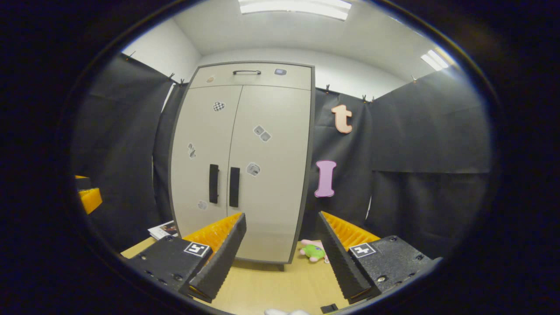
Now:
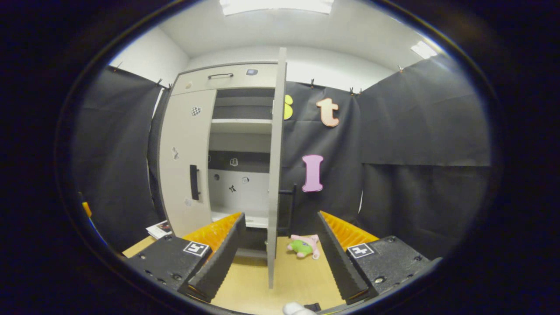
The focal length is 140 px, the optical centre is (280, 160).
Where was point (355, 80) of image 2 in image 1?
[368, 88]
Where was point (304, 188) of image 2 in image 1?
[317, 193]
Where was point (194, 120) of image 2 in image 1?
[216, 116]
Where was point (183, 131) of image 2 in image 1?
[202, 127]
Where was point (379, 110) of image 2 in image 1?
[391, 119]
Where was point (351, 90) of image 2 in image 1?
[363, 97]
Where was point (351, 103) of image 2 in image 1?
[364, 111]
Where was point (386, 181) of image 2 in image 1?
[395, 188]
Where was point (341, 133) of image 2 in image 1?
[354, 140]
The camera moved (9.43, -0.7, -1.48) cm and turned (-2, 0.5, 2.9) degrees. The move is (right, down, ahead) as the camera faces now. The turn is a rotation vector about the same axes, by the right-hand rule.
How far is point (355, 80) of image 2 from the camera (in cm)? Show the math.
Match in image 1: (368, 88)
Lens distortion: too large to triangulate
Estimated depth ≈ 111.7 cm
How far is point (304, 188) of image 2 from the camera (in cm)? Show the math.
Match in image 1: (317, 193)
Lens distortion: too large to triangulate
Estimated depth ≈ 102.5 cm
